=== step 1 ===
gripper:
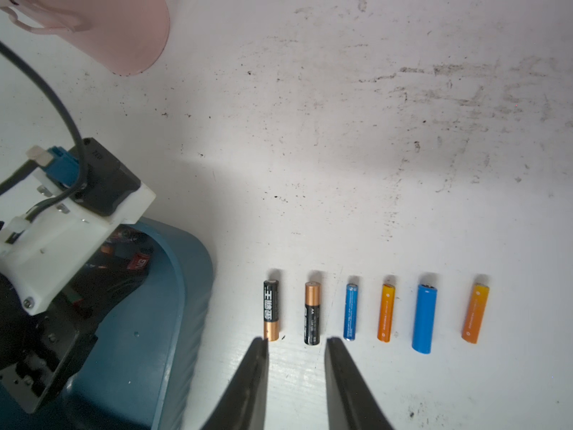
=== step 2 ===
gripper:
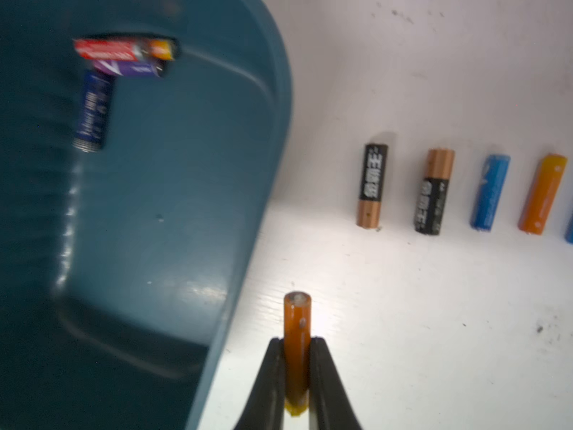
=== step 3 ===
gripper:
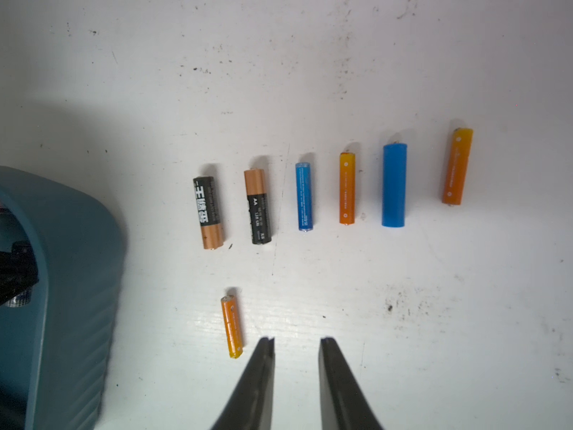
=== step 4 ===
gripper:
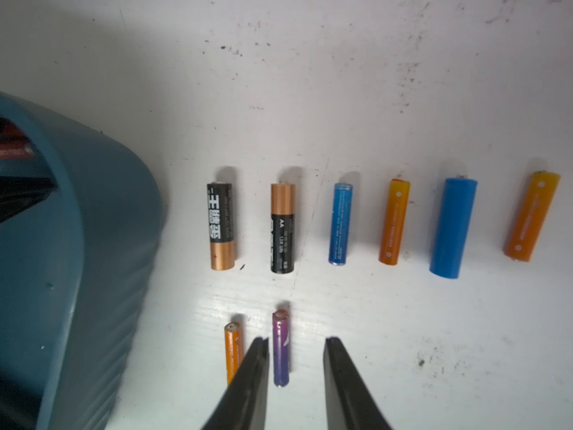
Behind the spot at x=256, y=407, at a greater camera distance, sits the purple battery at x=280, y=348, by 7.7 cm.
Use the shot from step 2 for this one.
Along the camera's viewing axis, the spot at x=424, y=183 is 14.3 cm out.
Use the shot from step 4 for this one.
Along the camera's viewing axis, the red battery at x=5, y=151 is 14.1 cm out.
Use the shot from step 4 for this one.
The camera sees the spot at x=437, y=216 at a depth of 13.3 cm.
